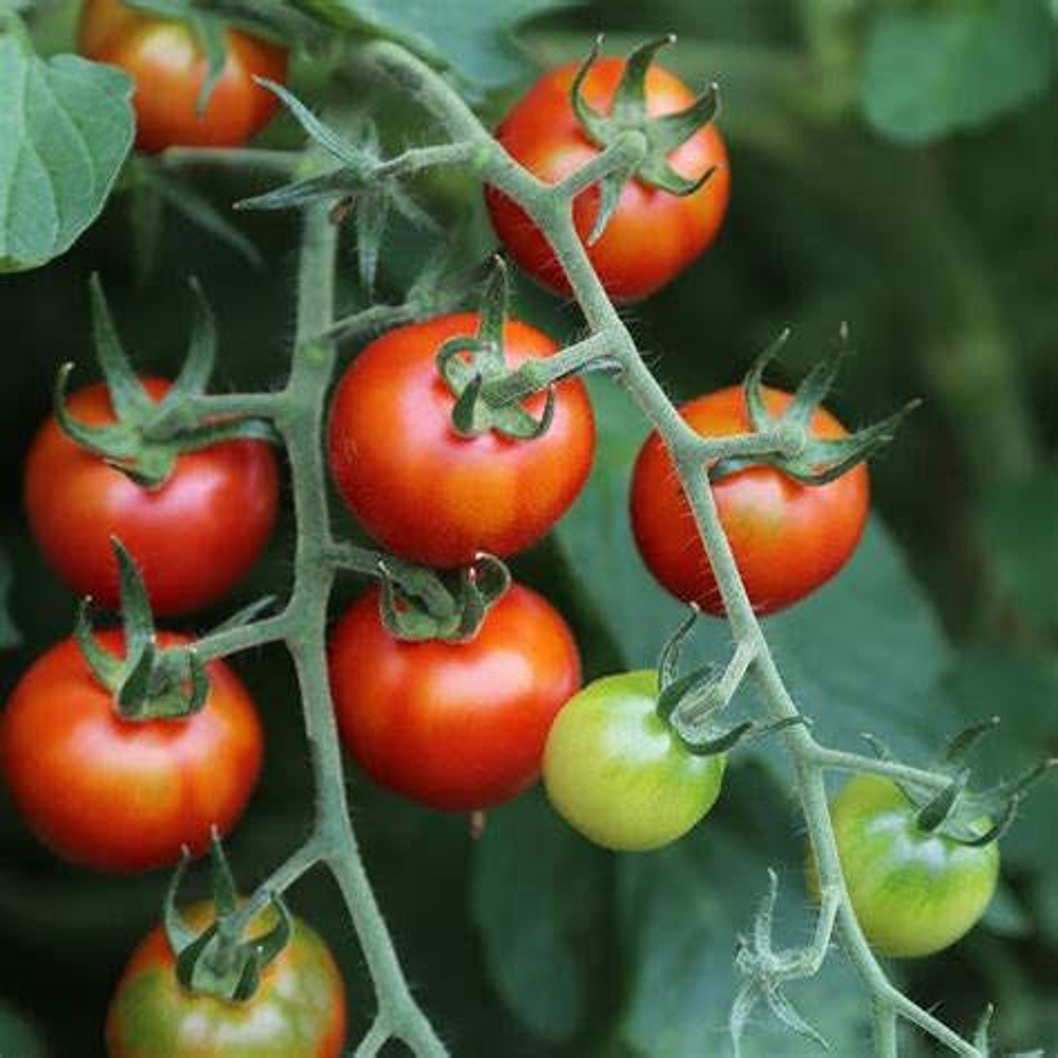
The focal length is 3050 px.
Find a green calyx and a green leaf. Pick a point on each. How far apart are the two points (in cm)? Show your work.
Green calyx: at (139, 411), depth: about 37.6 cm
Green leaf: at (811, 639), depth: about 43.2 cm
Offset in the image plane: about 9.3 cm
Depth offset = 43.2 - 37.6 = 5.6 cm
Distance = sqrt(offset in the image plane^2 + depth offset^2) = sqrt(9.3^2 + 5.6^2) = 10.9 cm
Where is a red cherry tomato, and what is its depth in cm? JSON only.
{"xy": [445, 465], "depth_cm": 34.3}
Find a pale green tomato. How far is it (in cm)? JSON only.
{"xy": [907, 871], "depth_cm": 33.8}
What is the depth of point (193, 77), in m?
0.400
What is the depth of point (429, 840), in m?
0.488
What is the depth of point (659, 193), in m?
0.379
